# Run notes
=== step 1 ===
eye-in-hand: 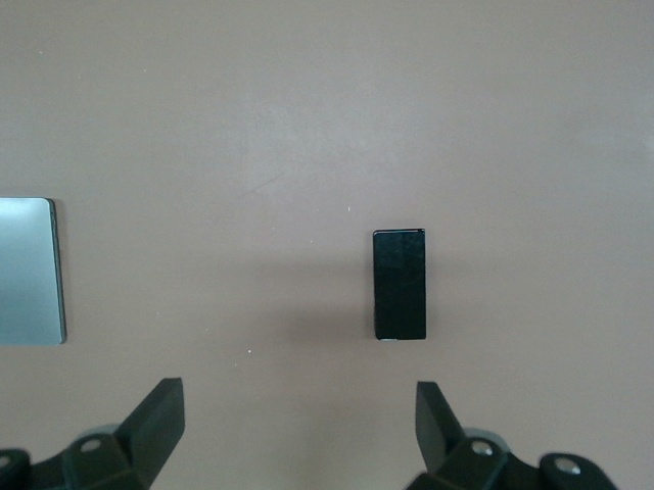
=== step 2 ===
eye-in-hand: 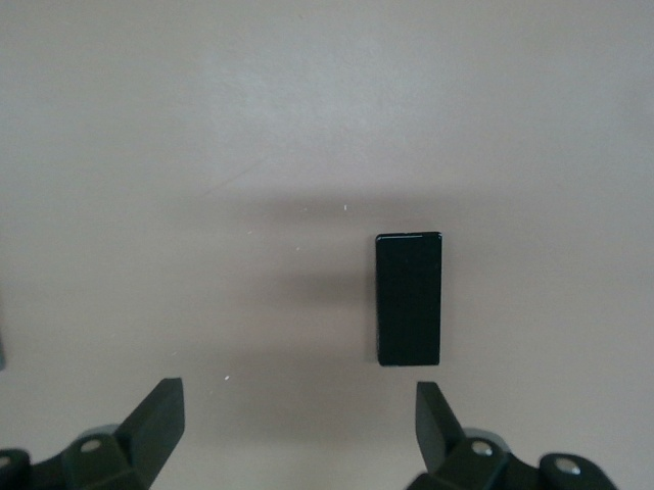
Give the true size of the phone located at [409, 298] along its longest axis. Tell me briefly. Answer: 0.158 m or so.
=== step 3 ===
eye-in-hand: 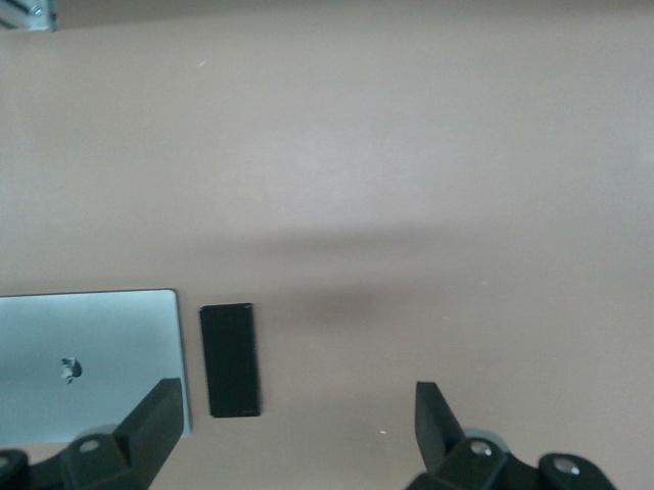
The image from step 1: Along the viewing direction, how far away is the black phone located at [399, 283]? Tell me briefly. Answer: Roughly 0.554 m from the viewpoint.
